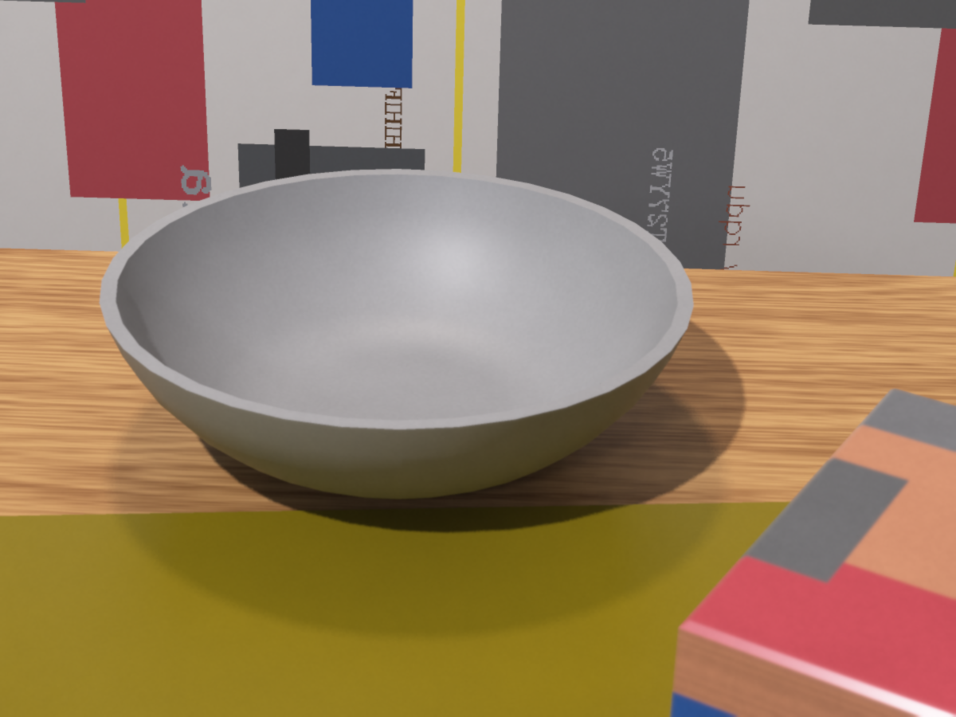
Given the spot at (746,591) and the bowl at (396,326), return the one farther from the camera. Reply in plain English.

The bowl at (396,326) is farther.

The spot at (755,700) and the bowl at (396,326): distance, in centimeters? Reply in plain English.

They're about 21.6cm apart.

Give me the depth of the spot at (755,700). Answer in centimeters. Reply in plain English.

It's roughly 20.0cm from the lens.

